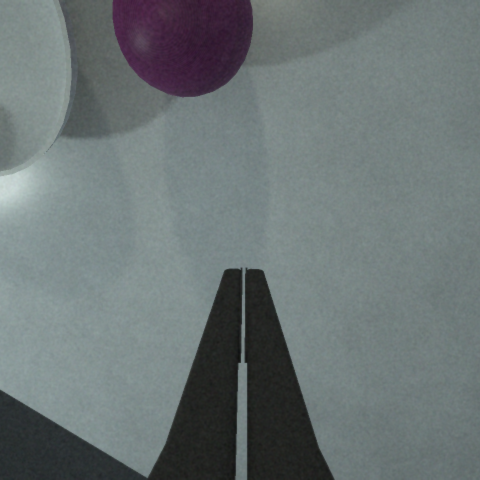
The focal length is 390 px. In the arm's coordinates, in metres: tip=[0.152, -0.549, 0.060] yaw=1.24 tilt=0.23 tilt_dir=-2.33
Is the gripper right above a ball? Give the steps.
Ball: at (184, 42)
Spot straight below the gripper: (289, 172)
Error right in the image ≈ -0.041 m
Error up in the image ≈ 0.070 m
Image right, in the arm's axes = (cos(yaw), sin(yaw)) = (cos(1.24), sin(1.24)) = (0.325, 0.946)
Image up, in the arm's axes = (-sin(yaw), cos(yaw)) = (-0.946, 0.325)
Move = error right × image right + error up × image up = -0.041 × (0.325, 0.946) + 0.070 × (-0.946, 0.325) = (-0.080, -0.016) m
New position = tip + move = (0.152, -0.549) + (-0.080, -0.016) = (0.072, -0.565) m
Distance to move = √((-0.080)² + (-0.016)²) = 0.082 m
Lined up (within 0.02 m)? 0.082 ≥ 0.02, so no
